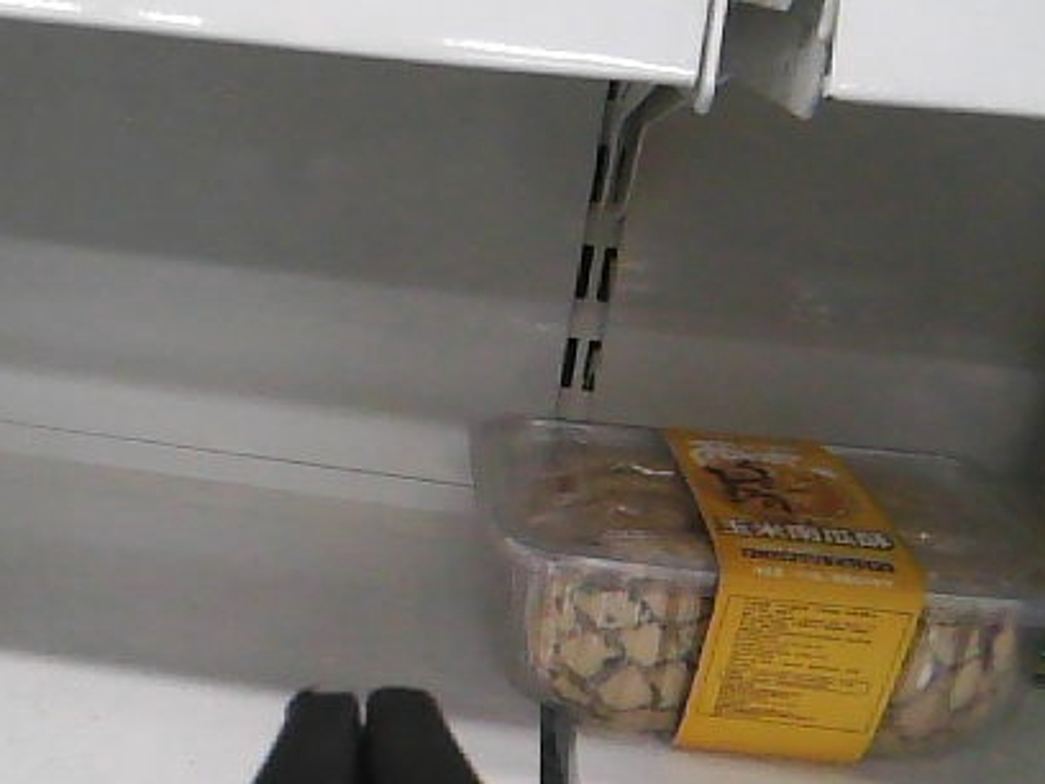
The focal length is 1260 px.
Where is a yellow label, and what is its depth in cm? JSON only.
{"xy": [818, 598], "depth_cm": 45.5}
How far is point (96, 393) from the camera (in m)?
0.710
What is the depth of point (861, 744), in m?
0.488
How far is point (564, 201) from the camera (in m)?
0.631
